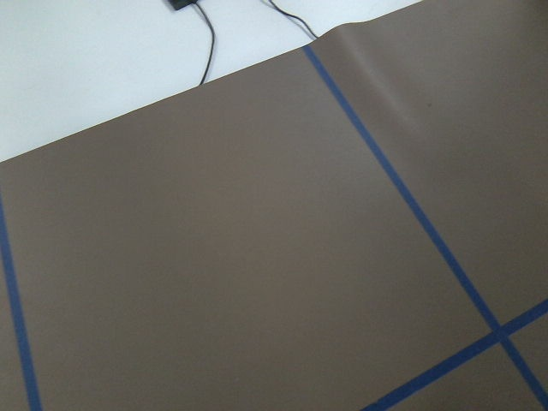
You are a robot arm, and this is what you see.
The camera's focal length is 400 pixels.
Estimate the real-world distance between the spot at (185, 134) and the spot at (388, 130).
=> About 23.8 centimeters.
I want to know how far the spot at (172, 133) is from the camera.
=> About 46.8 centimeters.
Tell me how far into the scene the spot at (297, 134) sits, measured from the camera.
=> About 46.5 centimeters.
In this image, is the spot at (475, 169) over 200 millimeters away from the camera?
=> Yes.
